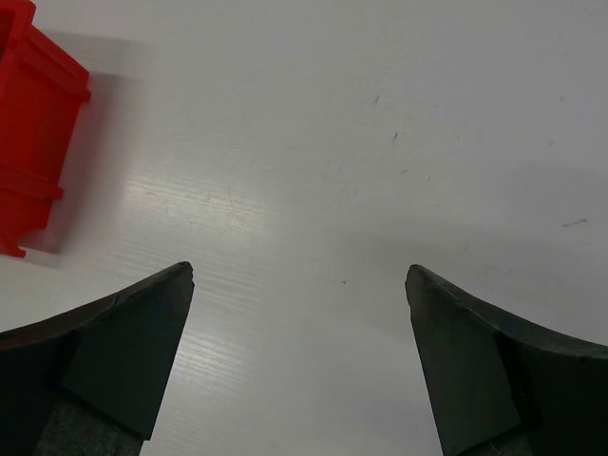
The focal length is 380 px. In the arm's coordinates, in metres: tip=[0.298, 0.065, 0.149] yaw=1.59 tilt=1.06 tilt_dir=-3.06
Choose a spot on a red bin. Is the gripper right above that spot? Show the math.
Red bin: at (43, 81)
Spot straight below the gripper: (324, 282)
Error right in the image: about -0.210 m
Error up in the image: about 0.149 m
Image right, in the arm's axes = (cos(yaw), sin(yaw)) = (cos(1.59), sin(1.59)) = (-0.019, 1.000)
Image up, in the arm's axes = (-sin(yaw), cos(yaw)) = (-1.000, -0.019)
Move = error right * image right + error up * image up = -0.210 * (-0.019, 1.000) + 0.149 * (-1.000, -0.019) = (-0.145, -0.213) m
Target = tip + move = (0.298, 0.065) + (-0.145, -0.213) = (0.153, -0.148) m
Distance to move = sqrt((-0.145)^2 + (-0.213)^2) = 0.258 m
Lined up (within 0.02 m)? 0.258 >= 0.02, so no
